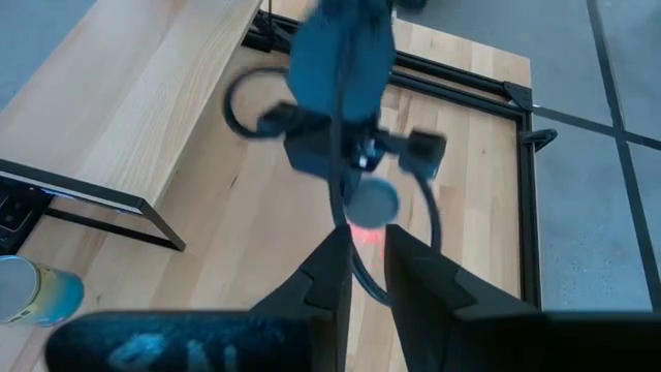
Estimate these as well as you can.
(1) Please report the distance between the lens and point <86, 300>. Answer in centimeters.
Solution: 43.2 cm
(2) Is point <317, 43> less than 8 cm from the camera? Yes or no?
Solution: no
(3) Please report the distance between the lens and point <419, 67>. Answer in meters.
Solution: 0.679 m
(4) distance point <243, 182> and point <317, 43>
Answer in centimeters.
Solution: 37.6 cm
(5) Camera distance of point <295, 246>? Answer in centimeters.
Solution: 50.3 cm
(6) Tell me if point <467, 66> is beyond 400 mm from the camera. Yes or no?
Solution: yes
